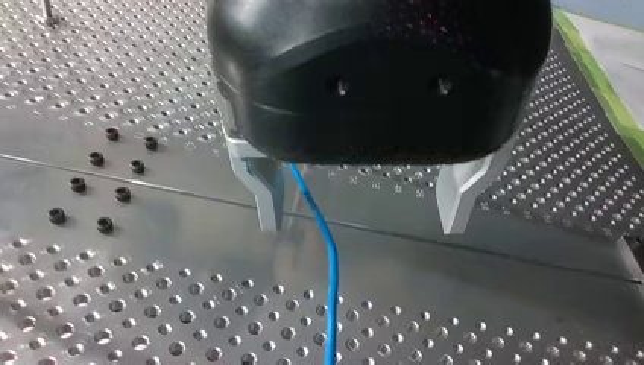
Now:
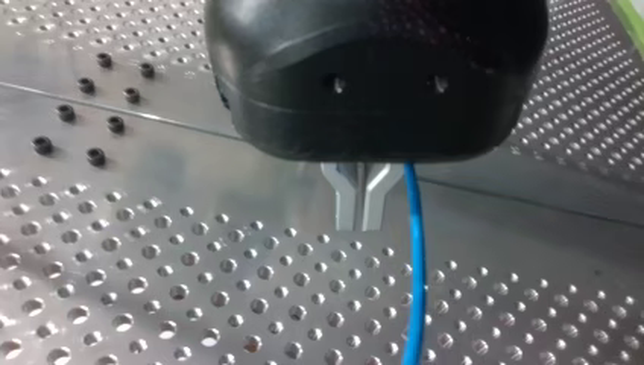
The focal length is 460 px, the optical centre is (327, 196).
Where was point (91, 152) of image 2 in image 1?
[101, 221]
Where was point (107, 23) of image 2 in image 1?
[114, 99]
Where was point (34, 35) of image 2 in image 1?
[49, 113]
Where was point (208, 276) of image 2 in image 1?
[203, 332]
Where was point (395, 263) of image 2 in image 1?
[374, 316]
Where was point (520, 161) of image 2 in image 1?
[489, 217]
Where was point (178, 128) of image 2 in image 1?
[178, 195]
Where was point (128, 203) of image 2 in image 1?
[133, 266]
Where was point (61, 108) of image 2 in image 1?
[74, 181]
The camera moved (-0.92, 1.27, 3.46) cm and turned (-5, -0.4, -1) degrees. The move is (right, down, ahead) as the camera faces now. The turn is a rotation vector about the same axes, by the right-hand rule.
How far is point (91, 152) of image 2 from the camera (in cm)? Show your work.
Match in image 1: (101, 221)
Lens distortion: small
Corrected for the turn = (101, 221) rotated by (5, 0.4, 1) degrees = (105, 177)
Shift in y = 177 - 152 = 25 px
Pixels from centre = 177 - 196 = -19 px
Depth = (focal length × move down - pixels from centre × move ahead) / shift = (460 × 1.27 - (-19) × 3.46) / 25 = (584.2 - (-65.74)) / 25 = 649.94 / 25 = 26.0 cm
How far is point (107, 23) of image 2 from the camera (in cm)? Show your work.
Match in image 1: (114, 99)
Lens distortion: small
Corrected for the turn = (114, 99) rotated by (5, 0.4, 1) degrees = (115, 53)
Shift in y = 53 - 23 = 30 px
Pixels from centre = 53 - 196 = -143 px
Depth = (focal length × move down - pixels from centre × move ahead) / shift = (460 × 1.27 - (-143) × 3.46) / 30 = (584.2 - (-494.78)) / 30 = 1078.98 / 30 = 36.0 cm
